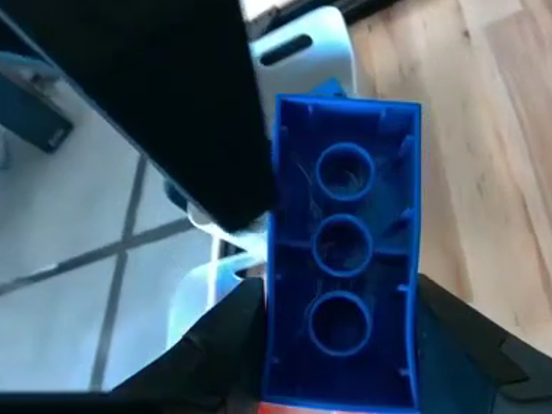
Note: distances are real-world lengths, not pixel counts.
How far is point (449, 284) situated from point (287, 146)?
0.244m

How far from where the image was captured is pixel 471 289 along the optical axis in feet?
0.990

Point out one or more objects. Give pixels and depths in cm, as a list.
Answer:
- blue brick [341,255]: 10.2 cm

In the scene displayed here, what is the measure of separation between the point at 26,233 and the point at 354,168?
121.77 inches

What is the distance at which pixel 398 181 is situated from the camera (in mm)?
105

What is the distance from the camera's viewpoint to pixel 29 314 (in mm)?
2330

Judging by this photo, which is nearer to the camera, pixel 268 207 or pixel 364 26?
pixel 268 207

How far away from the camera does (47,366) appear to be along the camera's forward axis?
2032mm

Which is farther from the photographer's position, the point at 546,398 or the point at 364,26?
the point at 364,26

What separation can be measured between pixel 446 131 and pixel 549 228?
0.116 metres

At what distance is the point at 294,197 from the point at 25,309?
264.6 centimetres

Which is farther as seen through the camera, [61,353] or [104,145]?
[104,145]

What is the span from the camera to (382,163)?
4.18 inches

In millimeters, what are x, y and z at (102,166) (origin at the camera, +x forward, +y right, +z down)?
(2708, -980, -226)

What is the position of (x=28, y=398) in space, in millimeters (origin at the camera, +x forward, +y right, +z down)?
(35, -18, 14)

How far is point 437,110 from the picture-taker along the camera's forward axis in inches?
15.36

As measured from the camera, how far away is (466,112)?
1.220 feet

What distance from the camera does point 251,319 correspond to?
3.20 inches
